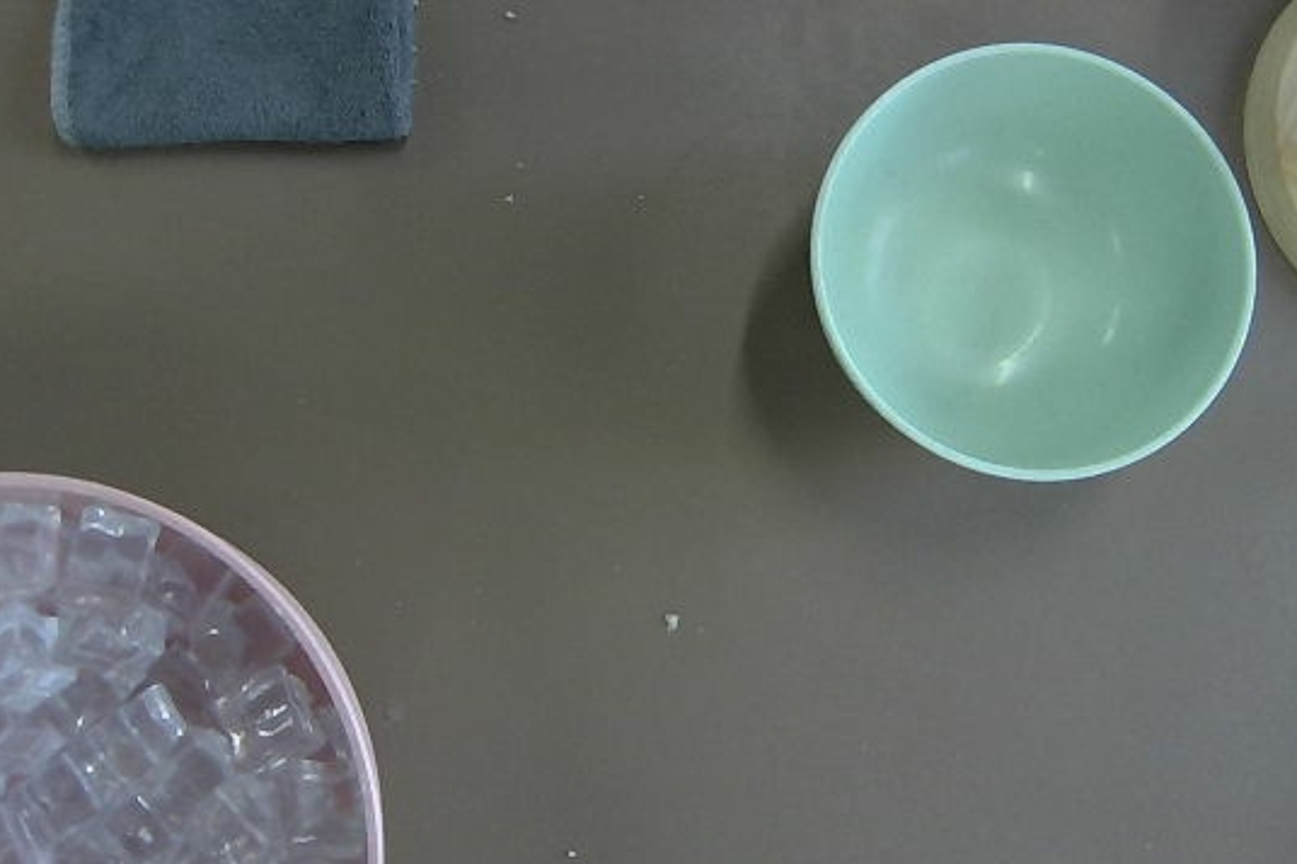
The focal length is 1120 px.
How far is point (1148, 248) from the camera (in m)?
0.363
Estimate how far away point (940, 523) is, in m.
0.385
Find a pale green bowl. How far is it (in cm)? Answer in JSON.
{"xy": [1034, 233], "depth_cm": 38.2}
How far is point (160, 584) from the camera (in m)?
0.317
